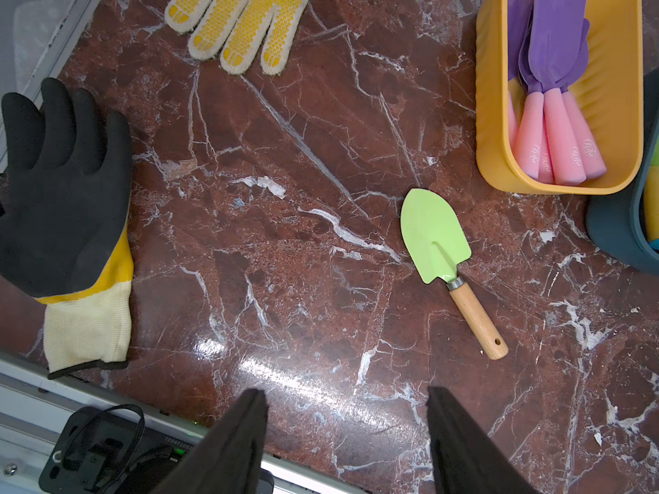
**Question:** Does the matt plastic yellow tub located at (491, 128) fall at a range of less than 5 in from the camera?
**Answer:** no

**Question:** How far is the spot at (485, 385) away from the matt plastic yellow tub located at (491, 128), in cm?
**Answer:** 27.2 cm

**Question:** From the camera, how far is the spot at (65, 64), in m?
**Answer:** 0.282 m

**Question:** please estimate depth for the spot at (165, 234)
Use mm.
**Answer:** 287 mm

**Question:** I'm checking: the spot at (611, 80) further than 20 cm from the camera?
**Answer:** yes

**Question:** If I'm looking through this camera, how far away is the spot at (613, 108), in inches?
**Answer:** 11.6 in

